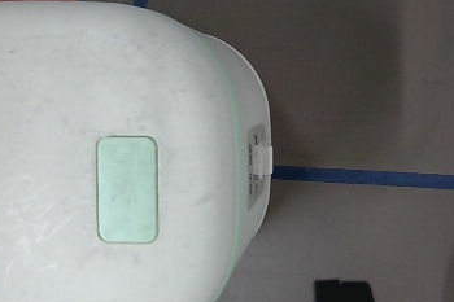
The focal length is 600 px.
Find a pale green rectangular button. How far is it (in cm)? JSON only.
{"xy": [127, 158], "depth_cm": 25.1}
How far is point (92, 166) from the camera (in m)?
0.253
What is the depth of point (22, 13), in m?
0.263
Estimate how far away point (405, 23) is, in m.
0.421
